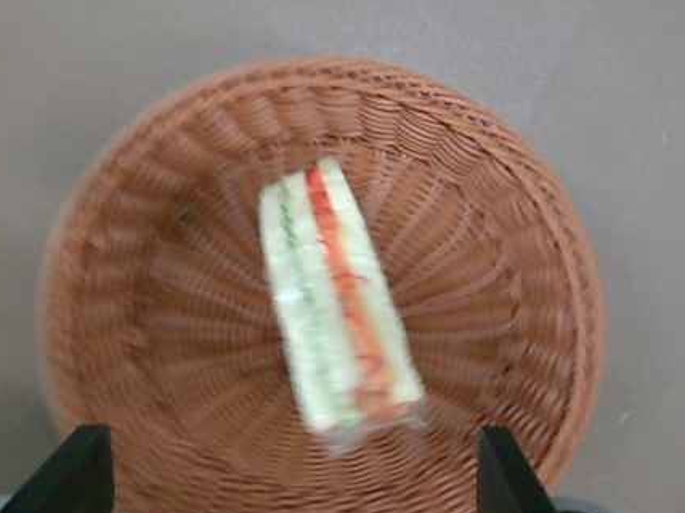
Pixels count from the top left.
Estimate, in the real 3D scene, the distance from the basket seen at x=149, y=324 to pixel x=125, y=430. (Unit: centimeters) Answer: Straight line: 6.0 centimeters.
Guess how far the basket seen at x=149, y=324 is from the lens. (Unit: centimeters) Answer: Looks like 36.0 centimeters.
Answer this for the image: pixel x=435, y=103 closer to the camera than pixel x=125, y=430? Answer: Yep
From the camera, how far is pixel x=95, y=347? (Unit: centimeters) Answer: 34.2 centimeters, roughly.
What is the distance between the camera and pixel x=243, y=347? (Unit: centimeters) Answer: Maybe 36.2 centimeters.
Please tell me the depth of pixel x=263, y=119 as seen from the camera. (Unit: centimeters) Answer: It's about 32.3 centimeters away.
Give the depth of pixel x=279, y=451 relative to the camera. (Unit: centimeters) Answer: It's about 37.3 centimeters away.
Estimate the distance from the camera to pixel x=528, y=197. (Unit: centimeters) Answer: Looks like 31.1 centimeters.
